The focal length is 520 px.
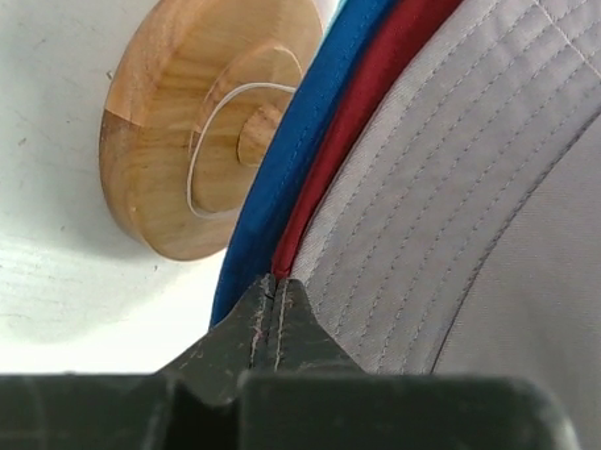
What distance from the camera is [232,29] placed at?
0.228 metres

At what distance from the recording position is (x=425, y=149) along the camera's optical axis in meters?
0.160

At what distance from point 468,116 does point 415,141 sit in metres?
0.021

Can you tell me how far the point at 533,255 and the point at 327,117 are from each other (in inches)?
3.47

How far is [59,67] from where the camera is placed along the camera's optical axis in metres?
0.186

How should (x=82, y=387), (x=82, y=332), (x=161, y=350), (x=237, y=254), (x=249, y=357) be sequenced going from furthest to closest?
(x=161, y=350) → (x=82, y=332) → (x=237, y=254) → (x=249, y=357) → (x=82, y=387)

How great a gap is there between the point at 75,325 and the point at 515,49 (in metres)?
0.229

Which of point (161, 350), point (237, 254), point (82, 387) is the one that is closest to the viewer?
point (82, 387)

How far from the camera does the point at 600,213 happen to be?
0.179 meters

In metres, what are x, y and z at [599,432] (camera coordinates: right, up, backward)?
(0.098, -0.068, -0.168)

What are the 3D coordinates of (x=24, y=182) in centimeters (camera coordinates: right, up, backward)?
(-10.4, 1.6, -19.3)

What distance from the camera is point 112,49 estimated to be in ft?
0.663

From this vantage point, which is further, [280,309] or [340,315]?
[340,315]

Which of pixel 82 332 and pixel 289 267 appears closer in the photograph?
pixel 289 267

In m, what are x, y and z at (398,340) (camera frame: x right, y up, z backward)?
(0.031, -0.037, -0.164)

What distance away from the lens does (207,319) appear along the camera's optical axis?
38.3 cm

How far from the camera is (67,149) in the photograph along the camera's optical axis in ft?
0.672

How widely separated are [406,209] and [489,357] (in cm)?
5.8

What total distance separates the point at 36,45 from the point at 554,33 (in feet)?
0.572

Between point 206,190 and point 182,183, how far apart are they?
0.017m

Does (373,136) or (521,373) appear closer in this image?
(373,136)

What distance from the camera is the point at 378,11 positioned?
138 mm

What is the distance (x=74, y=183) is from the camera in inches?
8.48
